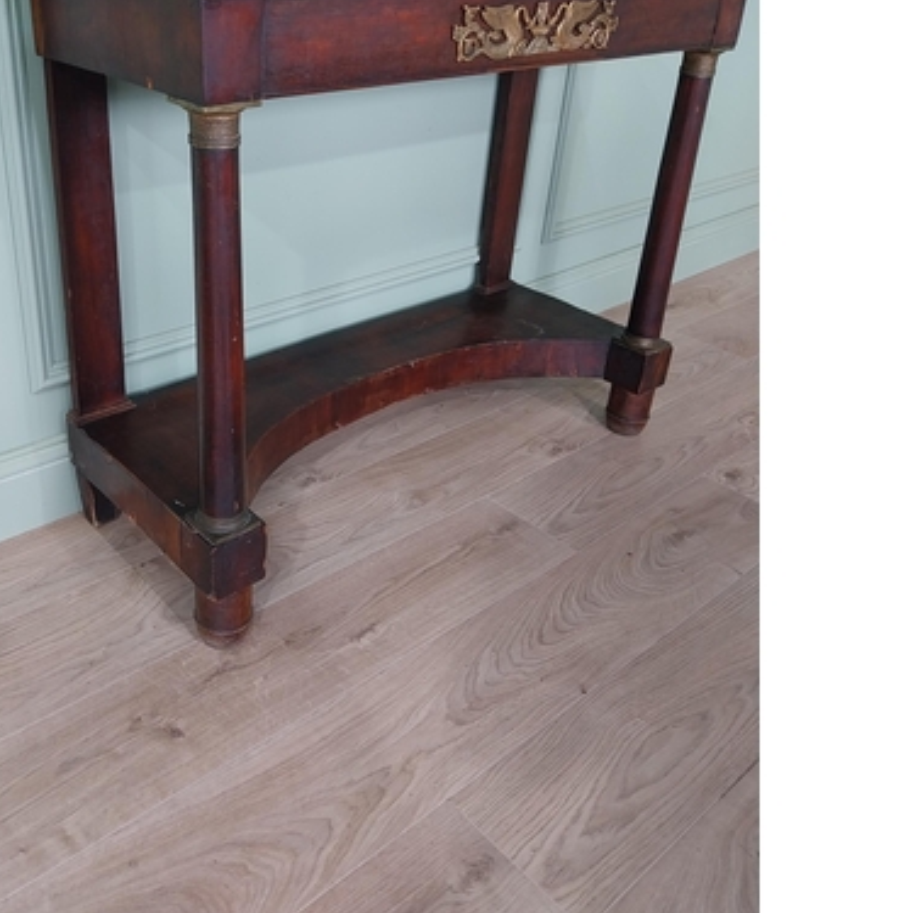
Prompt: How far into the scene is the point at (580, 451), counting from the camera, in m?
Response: 2.534 meters

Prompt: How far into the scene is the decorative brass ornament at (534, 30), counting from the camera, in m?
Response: 1.957 meters

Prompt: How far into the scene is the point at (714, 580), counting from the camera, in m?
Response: 2.178 meters

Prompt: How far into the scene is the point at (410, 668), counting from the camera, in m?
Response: 1.965 meters

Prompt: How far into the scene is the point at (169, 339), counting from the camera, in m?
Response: 2.323 meters

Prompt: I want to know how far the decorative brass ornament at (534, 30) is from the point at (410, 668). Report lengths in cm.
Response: 92.1 centimeters

